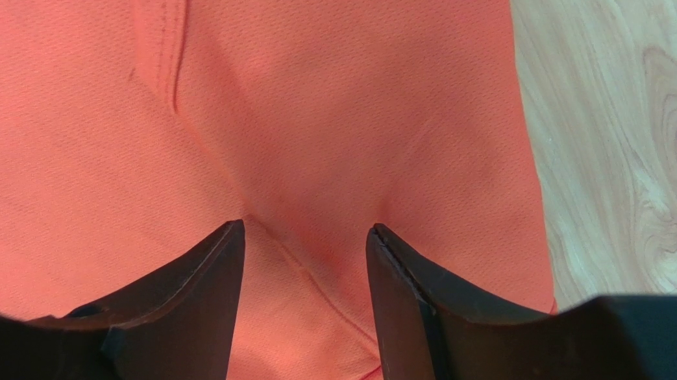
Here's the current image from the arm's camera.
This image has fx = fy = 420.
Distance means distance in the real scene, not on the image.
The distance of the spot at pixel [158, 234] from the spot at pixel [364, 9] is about 11.4 cm.
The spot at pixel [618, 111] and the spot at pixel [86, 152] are 20.6 cm apart.
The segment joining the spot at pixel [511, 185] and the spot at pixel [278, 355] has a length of 12.8 cm.
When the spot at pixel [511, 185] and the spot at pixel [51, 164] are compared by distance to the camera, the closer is the spot at pixel [51, 164].
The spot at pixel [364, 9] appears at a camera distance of 13.7 cm.
